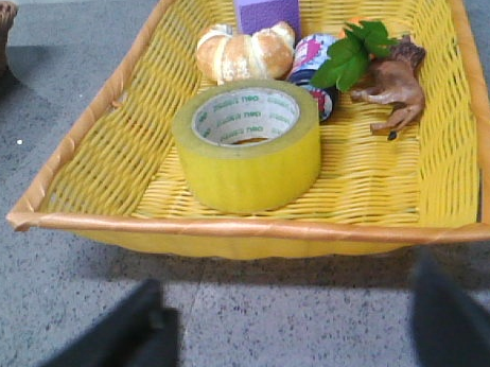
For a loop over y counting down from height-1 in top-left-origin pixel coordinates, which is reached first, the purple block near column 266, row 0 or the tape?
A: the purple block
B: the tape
B
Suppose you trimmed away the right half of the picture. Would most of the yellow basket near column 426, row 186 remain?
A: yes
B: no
B
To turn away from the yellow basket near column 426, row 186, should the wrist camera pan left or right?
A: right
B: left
B
